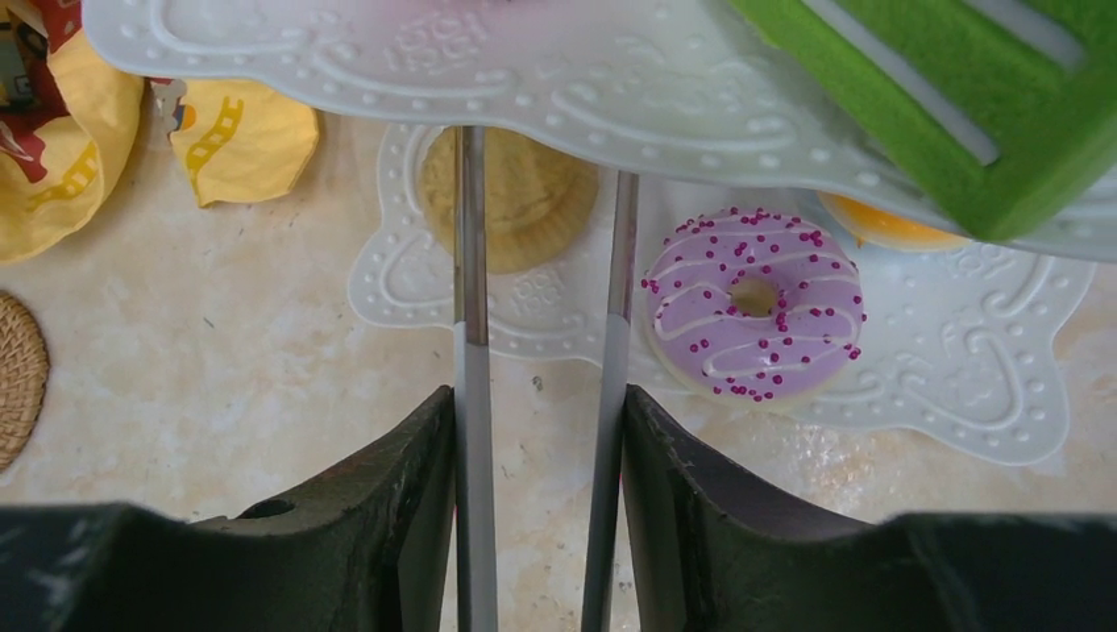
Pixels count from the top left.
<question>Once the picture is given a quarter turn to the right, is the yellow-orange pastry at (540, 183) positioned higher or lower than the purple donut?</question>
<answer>Higher.</answer>
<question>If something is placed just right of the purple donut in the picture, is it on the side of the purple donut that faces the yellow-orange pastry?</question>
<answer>No.</answer>
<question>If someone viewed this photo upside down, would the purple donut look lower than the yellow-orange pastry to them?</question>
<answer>No.</answer>
